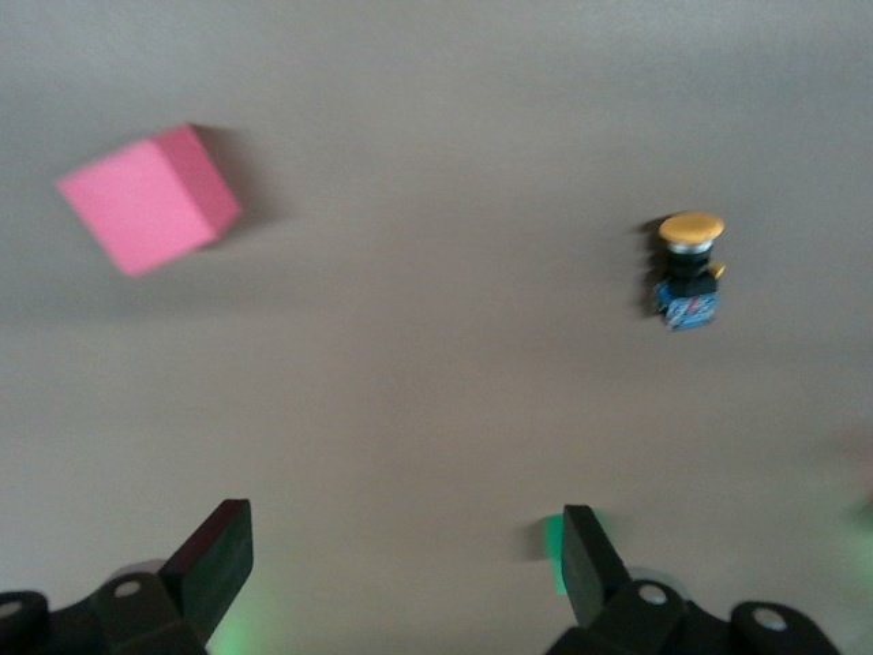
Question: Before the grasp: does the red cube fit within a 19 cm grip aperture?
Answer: yes

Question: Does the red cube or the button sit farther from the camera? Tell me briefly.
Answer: Probably the button.

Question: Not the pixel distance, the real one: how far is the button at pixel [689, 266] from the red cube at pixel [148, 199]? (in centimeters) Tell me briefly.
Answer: It's about 33.9 cm.

